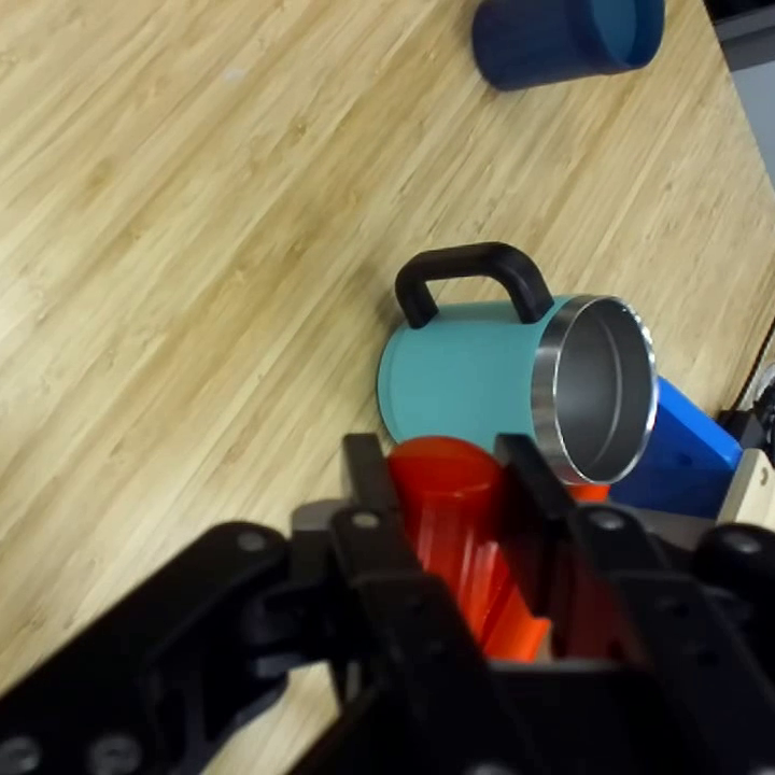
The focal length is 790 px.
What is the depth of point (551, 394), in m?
0.363
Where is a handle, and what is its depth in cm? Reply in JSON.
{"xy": [490, 259], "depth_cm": 36.9}
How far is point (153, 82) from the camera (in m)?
0.352
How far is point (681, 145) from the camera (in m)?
0.633
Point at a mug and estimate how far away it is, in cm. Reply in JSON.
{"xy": [529, 364], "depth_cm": 37.2}
